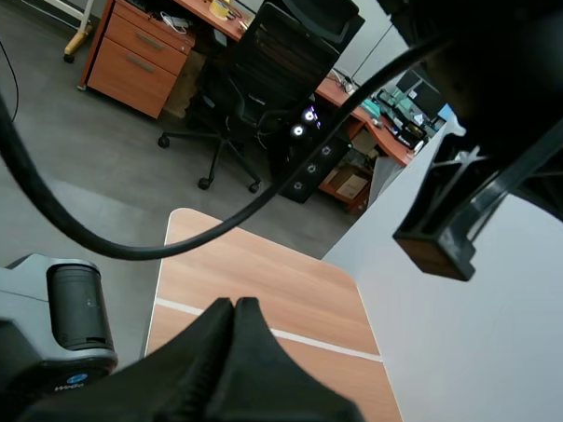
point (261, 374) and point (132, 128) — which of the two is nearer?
point (261, 374)

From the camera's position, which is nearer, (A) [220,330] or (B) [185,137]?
(A) [220,330]

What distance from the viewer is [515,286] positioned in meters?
0.522

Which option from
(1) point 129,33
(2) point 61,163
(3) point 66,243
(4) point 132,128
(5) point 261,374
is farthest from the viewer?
(4) point 132,128

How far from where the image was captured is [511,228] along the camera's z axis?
1.827ft

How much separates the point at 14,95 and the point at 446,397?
1.978 m

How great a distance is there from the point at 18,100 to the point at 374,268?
173.5cm

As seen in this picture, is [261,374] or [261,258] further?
[261,258]

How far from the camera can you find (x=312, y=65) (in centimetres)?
173.6

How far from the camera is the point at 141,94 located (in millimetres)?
1953

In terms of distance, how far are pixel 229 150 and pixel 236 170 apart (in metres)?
0.130

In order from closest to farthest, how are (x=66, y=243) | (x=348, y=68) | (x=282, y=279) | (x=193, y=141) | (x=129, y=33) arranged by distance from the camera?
1. (x=282, y=279)
2. (x=66, y=243)
3. (x=129, y=33)
4. (x=193, y=141)
5. (x=348, y=68)

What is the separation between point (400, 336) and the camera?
0.670m

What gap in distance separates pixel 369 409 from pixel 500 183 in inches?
20.38

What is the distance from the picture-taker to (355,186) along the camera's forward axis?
8.438 ft

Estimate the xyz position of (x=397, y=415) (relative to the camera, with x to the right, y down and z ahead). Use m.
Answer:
(0.185, 0.327, 0.570)

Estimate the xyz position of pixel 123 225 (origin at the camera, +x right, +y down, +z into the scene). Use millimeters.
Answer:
(-640, 61, 1453)

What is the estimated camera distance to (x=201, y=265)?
56.1cm

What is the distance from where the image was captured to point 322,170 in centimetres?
238.3

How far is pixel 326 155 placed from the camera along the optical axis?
233.8 centimetres

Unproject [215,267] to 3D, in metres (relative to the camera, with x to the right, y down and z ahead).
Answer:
(-0.105, 0.091, 0.575)

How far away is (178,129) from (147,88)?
1.017ft

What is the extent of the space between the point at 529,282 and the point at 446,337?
6.14 inches
